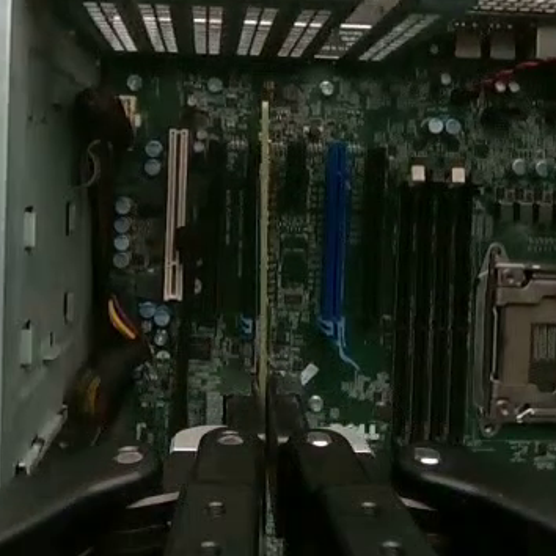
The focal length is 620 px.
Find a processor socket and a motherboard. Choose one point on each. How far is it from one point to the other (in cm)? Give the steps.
Processor socket: pixel (545, 369), depth ≈ 32.6 cm
Motherboard: pixel (451, 241), depth ≈ 32.6 cm
Offset across the image ≈ 8.5 cm
Depth offset = 32.6 - 32.6 = 0.0 cm
Total distance = √(offset across the image² + depth offset²) = √(8.5² + 0.0²) = 8.5 cm
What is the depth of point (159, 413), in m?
0.33
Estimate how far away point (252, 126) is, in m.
0.33
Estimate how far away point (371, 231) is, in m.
0.33
